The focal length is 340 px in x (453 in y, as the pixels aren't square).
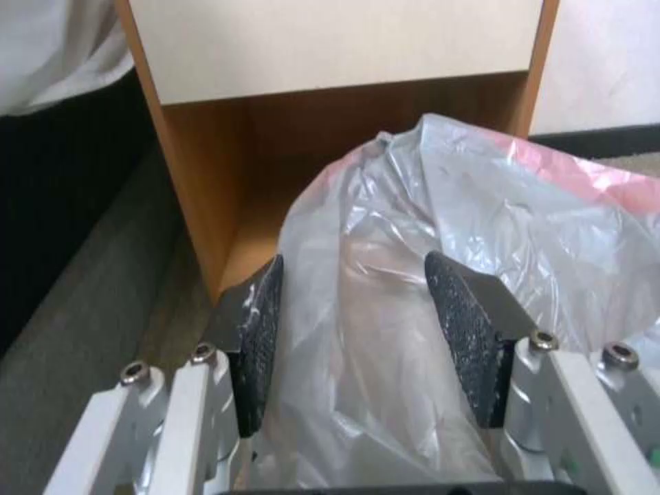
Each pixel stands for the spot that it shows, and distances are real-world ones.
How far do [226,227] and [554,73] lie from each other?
2.164ft

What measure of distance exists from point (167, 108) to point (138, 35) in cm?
5.9

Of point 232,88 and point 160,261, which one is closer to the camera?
point 232,88

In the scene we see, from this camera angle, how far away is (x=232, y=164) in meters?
0.55

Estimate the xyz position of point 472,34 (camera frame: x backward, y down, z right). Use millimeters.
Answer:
(-304, -152, 134)

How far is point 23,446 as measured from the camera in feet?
1.01

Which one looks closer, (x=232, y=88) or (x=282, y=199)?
(x=232, y=88)

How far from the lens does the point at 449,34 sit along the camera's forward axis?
305 millimetres

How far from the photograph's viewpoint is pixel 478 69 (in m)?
0.32

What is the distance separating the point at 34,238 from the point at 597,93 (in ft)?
3.04

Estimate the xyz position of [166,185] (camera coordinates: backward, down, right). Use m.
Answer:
(-0.560, -0.087, -0.274)

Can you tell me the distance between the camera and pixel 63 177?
13.25 inches

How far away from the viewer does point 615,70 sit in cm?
63.7

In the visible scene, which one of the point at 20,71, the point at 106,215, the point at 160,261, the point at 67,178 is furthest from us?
the point at 160,261

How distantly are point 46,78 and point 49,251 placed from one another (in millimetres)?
124

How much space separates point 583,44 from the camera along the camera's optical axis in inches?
24.19

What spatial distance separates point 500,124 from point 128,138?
0.46 m

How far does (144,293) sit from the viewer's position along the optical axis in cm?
51.0

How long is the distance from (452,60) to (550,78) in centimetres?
47.8

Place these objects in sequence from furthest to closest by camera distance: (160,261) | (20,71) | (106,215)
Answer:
(160,261)
(106,215)
(20,71)

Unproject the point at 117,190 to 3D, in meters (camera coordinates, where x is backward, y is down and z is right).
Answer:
(-0.420, -0.061, -0.268)

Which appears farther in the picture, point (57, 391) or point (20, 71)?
point (57, 391)

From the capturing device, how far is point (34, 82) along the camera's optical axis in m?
0.28
